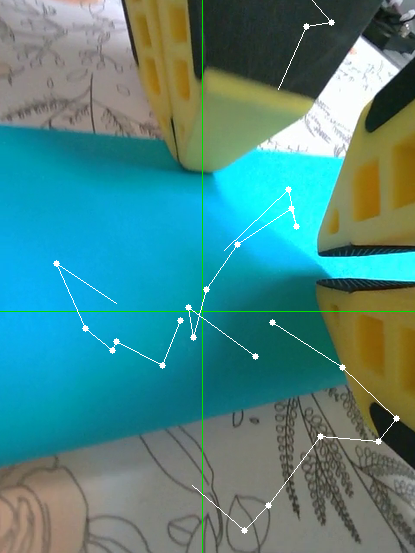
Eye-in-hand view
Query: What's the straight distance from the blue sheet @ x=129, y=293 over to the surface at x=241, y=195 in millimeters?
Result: roughly 56 mm
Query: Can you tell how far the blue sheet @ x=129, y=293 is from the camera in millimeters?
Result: It's roughly 80 mm from the lens.
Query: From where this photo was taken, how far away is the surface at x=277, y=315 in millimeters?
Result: It's about 90 mm away.
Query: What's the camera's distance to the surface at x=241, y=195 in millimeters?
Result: The depth is 115 mm.
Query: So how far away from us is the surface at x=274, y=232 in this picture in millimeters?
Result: I'd estimate 109 mm.
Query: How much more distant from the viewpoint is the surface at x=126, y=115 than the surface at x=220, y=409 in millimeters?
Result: About 50 mm.
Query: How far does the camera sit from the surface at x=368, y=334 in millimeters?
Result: The surface at x=368, y=334 sits about 70 mm away.
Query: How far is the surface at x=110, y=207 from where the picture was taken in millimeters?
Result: Looks like 94 mm.
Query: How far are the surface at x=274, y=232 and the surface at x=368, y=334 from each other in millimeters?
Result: About 49 mm apart.
